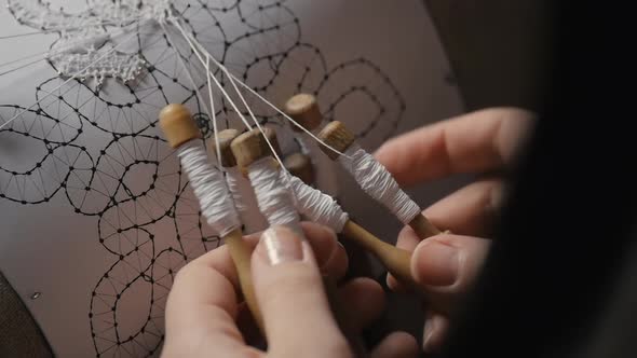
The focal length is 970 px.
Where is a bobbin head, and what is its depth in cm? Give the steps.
Position in the image: (254, 146)
Edges: (234, 155), (275, 136)
Apparent size = sqrt((275 - 234)**2 + (155 - 136)**2) = 45 px
Real size ~ 1.4 cm
Distance = focal length * real size / apparent size = 970 * 1.4 / 45 = 30.2 cm
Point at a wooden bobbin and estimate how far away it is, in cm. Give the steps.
Position in the image: (234, 241)
Edges: (170, 105), (262, 331)
Apparent size = sqrt((262 - 170)**2 + (331 - 105)**2) = 244 px
Real size ~ 7.9 cm
Distance = focal length * real size / apparent size = 970 * 7.9 / 244 = 31.4 cm
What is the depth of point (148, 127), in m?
0.34
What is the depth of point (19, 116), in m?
0.33
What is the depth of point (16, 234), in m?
0.33
